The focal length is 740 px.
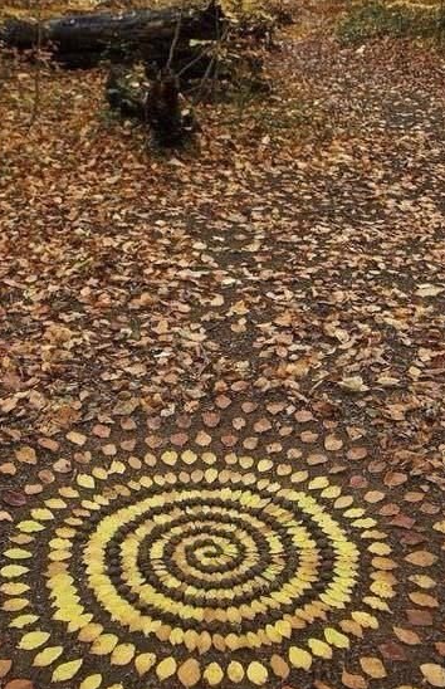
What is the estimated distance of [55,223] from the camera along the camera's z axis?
710 cm

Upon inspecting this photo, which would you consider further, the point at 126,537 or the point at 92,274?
the point at 92,274

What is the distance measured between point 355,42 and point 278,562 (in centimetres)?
1423

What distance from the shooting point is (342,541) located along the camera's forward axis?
375 cm

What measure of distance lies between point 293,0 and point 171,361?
43.8ft

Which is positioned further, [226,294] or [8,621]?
[226,294]

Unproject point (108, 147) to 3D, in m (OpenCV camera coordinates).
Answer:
(-1.35, -2.33, 8.68)

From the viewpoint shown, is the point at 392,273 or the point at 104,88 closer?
the point at 392,273

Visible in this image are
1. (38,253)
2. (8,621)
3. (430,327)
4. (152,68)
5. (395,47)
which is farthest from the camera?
(395,47)

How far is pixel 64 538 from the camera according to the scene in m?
3.74

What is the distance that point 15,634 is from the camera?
10.6 ft

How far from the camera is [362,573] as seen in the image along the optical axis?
3.55 metres

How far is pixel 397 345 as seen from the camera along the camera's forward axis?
5.38 meters

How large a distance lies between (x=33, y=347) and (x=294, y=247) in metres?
2.73

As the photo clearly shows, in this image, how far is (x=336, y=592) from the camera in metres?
3.45

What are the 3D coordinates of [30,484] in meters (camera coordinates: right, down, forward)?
(-1.07, 0.78, 4.12)

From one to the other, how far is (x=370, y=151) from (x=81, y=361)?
557 centimetres

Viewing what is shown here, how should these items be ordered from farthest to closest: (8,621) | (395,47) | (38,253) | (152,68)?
(395,47)
(152,68)
(38,253)
(8,621)

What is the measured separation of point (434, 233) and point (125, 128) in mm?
4078

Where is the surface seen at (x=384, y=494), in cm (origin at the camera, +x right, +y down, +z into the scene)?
(86, 80, 406)

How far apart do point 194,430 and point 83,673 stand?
1.77 m

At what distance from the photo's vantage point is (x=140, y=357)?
17.3 ft

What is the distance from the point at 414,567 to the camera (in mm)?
3600
